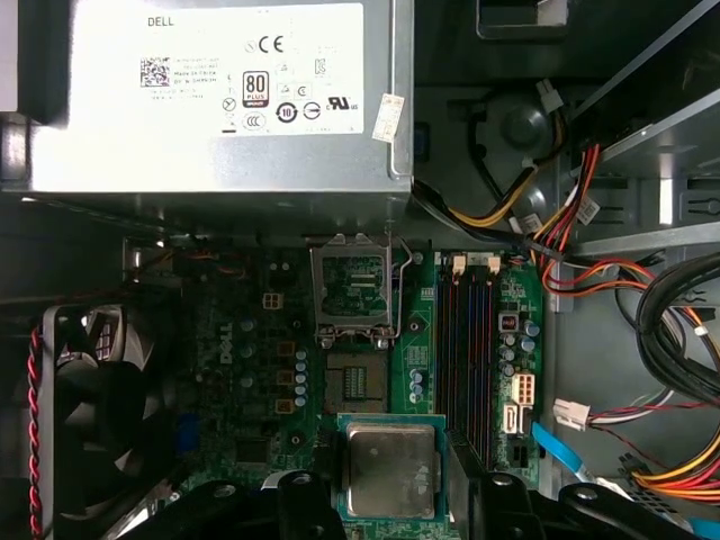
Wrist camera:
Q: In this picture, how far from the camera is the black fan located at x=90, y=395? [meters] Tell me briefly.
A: The black fan located at x=90, y=395 sits 0.177 meters from the camera.
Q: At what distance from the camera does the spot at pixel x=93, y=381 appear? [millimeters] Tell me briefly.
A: From the lens, the spot at pixel x=93, y=381 is about 180 millimeters away.
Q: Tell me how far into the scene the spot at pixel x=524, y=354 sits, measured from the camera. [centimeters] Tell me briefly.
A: The estimated depth of the spot at pixel x=524, y=354 from the camera is 27.8 centimeters.
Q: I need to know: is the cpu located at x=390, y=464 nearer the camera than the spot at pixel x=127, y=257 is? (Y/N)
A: Y
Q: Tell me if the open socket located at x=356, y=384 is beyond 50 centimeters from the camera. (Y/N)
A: N
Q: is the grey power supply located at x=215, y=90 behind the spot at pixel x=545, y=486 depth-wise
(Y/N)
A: N
